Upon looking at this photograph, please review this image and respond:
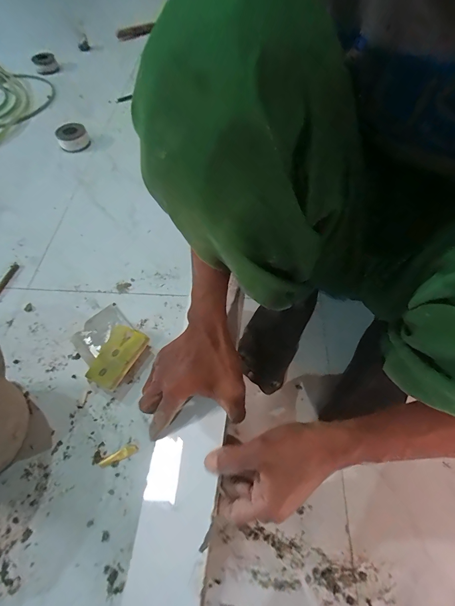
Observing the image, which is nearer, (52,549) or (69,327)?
(52,549)

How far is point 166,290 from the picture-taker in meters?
0.617

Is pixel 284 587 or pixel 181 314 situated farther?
pixel 181 314

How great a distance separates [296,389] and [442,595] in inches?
11.70

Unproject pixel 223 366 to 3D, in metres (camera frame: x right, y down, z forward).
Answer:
(-0.004, 0.074, 0.345)

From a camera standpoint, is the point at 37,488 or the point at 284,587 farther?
the point at 37,488

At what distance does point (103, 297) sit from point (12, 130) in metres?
0.781

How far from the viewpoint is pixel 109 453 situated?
0.458 meters

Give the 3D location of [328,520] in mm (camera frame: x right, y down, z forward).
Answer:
(140, 303, 414)

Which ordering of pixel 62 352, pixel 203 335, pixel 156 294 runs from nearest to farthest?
pixel 203 335 < pixel 62 352 < pixel 156 294

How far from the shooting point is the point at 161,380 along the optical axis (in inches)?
14.18

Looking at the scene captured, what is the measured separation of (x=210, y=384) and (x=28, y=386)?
1.183 ft

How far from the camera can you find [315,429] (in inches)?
12.35

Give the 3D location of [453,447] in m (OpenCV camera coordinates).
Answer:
(0.205, 0.131, 0.270)

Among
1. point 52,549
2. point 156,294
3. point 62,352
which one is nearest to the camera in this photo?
point 52,549

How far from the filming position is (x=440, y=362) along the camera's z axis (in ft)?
0.648

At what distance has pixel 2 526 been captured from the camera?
1.356ft

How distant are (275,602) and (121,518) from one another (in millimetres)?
226

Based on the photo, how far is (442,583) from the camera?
0.379 meters

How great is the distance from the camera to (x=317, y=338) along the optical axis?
0.537 meters

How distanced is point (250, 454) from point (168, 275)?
420 millimetres

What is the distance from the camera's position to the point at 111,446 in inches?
18.26

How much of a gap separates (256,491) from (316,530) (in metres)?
0.176
